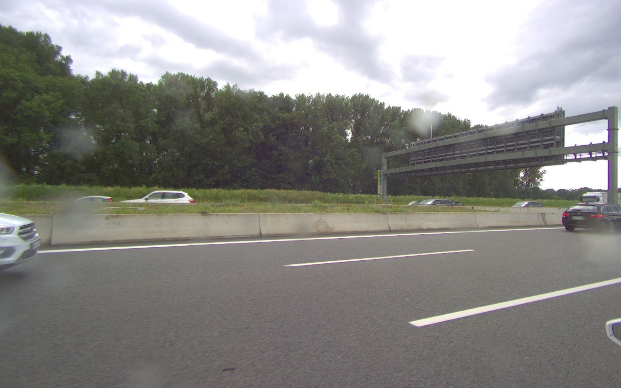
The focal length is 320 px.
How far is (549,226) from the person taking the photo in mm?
15545

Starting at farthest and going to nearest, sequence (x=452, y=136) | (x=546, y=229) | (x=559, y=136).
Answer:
1. (x=452, y=136)
2. (x=559, y=136)
3. (x=546, y=229)

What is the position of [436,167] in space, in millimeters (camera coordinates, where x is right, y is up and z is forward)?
(18399, 4221, 47562)

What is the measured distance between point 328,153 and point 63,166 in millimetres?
53149

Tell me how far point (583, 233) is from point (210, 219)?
52.2 ft

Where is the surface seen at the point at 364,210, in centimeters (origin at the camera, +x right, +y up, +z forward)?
(229, -59, 1425)

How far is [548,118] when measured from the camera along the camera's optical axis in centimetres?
3353

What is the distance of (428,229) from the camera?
14.3 meters

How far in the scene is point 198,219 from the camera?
10.6 metres

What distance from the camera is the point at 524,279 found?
6.02 m

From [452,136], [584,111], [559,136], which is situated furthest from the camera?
[452,136]

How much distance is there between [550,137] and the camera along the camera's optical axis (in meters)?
35.1

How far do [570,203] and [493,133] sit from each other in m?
27.0

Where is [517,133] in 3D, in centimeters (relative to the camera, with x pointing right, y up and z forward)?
(2454, 731, 3825)

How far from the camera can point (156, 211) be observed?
10818mm

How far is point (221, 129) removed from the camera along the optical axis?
258 feet

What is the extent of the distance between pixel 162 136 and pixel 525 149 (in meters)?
74.2

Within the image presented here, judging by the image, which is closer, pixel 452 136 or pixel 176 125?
pixel 452 136

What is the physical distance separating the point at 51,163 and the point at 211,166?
2803 cm

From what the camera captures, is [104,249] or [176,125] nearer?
[104,249]

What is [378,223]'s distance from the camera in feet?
46.3

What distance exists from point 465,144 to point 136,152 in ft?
199

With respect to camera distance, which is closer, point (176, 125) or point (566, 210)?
point (566, 210)
